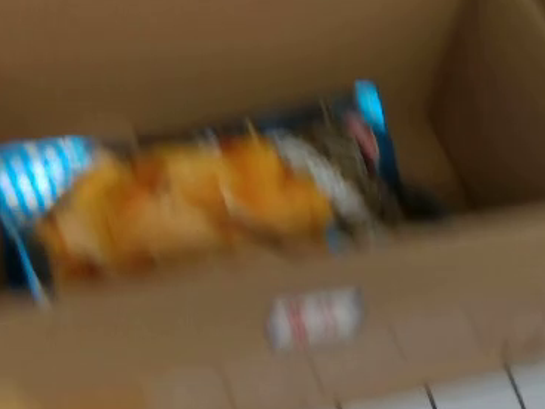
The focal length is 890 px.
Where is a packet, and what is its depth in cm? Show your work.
Location: (298, 183)
Edge pixels: (3, 227), (394, 159)
Size in pixels = √((394 - 3)² + (227 - 159)²) = 397 px
True size ≈ 21.8 cm
Depth = focal length × true size / size in pixels = 890 × 21.8 / 397 = 48.9 cm
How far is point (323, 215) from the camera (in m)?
0.479
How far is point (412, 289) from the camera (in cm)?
37.7
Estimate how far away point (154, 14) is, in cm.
48.1
